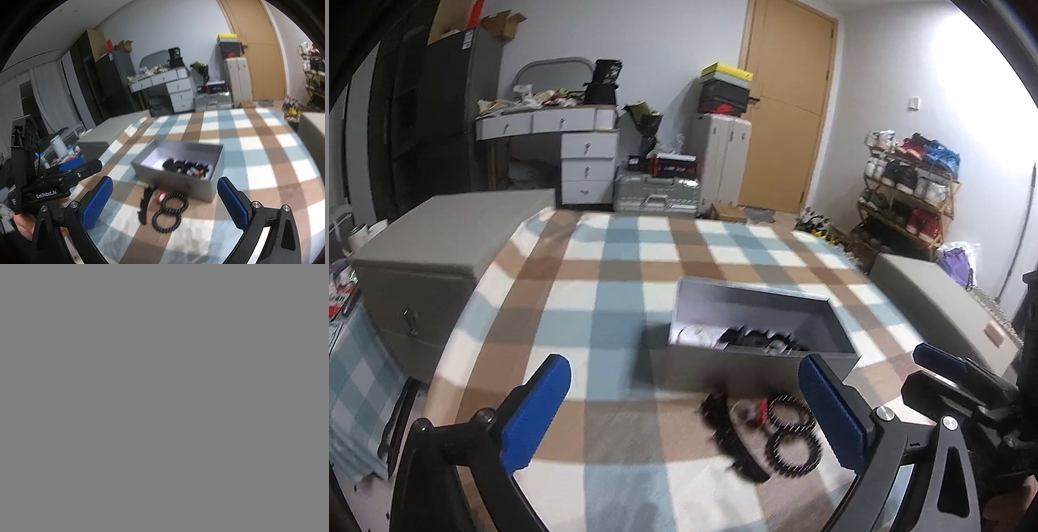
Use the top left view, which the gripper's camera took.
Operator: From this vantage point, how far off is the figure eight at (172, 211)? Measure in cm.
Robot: 19.0 centimetres
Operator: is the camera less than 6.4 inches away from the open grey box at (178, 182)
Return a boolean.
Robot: False
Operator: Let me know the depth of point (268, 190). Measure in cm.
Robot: 16.2 centimetres
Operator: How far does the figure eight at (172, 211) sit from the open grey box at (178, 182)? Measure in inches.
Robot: 2.1 inches
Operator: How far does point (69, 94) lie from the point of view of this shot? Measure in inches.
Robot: 90.1 inches
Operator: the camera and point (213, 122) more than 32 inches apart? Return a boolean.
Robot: False
